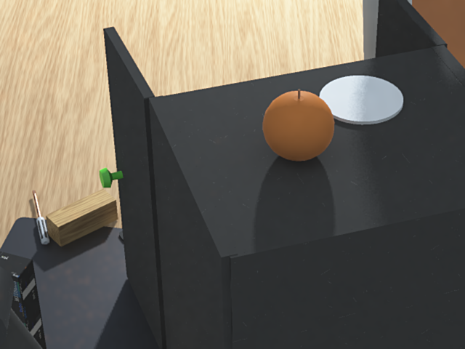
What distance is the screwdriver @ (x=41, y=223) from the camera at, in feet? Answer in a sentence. Along the camera's viewing axis, the screwdriver @ (x=41, y=223) is 6.0 ft out.
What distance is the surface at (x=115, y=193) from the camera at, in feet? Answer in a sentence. Along the camera's viewing axis, the surface at (x=115, y=193) is 6.2 ft out.
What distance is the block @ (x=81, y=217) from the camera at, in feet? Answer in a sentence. Along the camera's viewing axis, the block @ (x=81, y=217) is 5.9 ft out.
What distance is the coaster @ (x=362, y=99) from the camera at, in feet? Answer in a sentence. Along the camera's viewing axis, the coaster @ (x=362, y=99) is 4.4 ft out.
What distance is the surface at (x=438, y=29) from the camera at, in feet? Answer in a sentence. Along the camera's viewing axis, the surface at (x=438, y=29) is 10.0 ft out.
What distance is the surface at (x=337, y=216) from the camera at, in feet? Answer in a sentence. Along the camera's viewing axis, the surface at (x=337, y=216) is 3.9 ft out.
